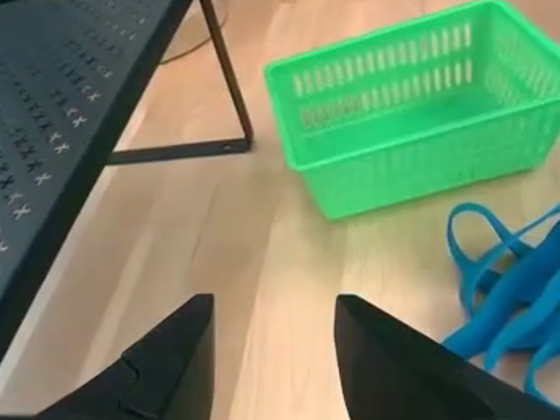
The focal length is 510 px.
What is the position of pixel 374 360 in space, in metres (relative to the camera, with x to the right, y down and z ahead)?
(0.015, 0.025, 0.085)

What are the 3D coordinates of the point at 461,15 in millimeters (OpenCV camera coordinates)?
(160, -173, 479)

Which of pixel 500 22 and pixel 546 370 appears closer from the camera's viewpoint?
pixel 546 370

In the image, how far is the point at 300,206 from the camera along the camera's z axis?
1.530 feet

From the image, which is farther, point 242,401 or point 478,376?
point 242,401

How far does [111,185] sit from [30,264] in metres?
0.382

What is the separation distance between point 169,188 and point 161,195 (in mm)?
11

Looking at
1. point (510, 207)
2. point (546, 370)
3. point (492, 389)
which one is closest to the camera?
point (492, 389)

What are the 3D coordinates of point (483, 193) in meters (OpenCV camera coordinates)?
(0.159, -0.013, 0.424)

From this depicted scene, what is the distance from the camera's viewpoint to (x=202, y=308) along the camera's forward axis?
0.095m

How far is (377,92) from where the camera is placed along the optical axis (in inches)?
20.32

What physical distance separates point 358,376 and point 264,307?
0.970 ft

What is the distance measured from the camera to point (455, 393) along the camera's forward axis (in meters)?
0.067

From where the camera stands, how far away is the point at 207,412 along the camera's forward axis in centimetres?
9.1

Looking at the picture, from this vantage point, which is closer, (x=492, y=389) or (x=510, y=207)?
(x=492, y=389)

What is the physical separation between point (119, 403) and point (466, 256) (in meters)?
0.349

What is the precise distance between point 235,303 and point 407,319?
126mm

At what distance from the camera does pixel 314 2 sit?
30.90 inches

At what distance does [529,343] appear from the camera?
0.305 meters

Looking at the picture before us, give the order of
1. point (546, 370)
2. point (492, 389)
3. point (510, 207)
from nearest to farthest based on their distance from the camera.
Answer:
point (492, 389) < point (546, 370) < point (510, 207)

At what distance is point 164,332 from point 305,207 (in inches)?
15.10

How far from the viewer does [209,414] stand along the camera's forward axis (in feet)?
0.300

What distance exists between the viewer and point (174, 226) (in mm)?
482
